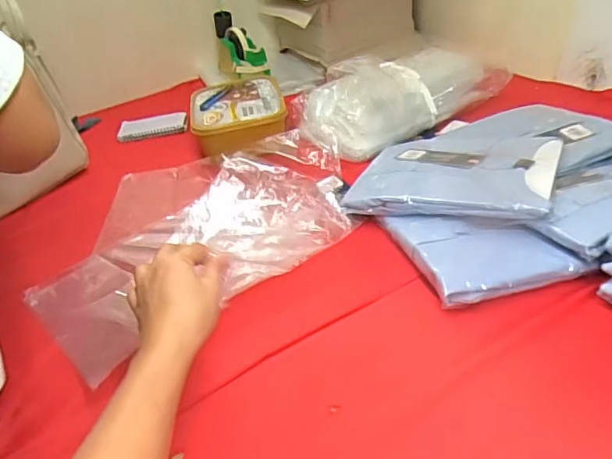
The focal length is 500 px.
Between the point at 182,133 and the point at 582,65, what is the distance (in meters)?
0.761

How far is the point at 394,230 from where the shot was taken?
2.062 feet

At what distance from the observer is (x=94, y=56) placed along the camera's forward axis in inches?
42.93

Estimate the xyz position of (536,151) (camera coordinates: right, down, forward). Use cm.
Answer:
(31.0, -10.5, 67.2)

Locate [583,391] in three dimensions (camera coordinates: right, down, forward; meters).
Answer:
(0.252, 0.147, 0.454)

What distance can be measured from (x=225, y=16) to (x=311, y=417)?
0.947 m

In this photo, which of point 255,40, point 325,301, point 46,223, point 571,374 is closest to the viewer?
point 571,374

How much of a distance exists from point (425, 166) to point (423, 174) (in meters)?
0.021

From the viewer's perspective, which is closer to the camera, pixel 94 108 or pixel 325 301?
pixel 325 301

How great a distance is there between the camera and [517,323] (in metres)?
0.507

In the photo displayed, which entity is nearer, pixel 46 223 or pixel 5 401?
pixel 5 401

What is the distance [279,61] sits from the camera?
4.023 feet

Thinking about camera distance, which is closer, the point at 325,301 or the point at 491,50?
the point at 325,301

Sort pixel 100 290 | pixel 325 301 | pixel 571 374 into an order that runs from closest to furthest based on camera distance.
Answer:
1. pixel 571 374
2. pixel 325 301
3. pixel 100 290

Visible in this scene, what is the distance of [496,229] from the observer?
59.0 cm

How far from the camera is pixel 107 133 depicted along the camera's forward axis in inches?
40.17

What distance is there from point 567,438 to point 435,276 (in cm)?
18.5

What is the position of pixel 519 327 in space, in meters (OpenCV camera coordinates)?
(0.215, 0.099, 0.504)

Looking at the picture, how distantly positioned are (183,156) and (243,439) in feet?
2.078

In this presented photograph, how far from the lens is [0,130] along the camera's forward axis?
36.6 centimetres

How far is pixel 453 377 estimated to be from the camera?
1.528 feet

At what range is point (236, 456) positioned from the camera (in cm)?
42.5

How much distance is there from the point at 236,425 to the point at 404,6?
1.060 metres
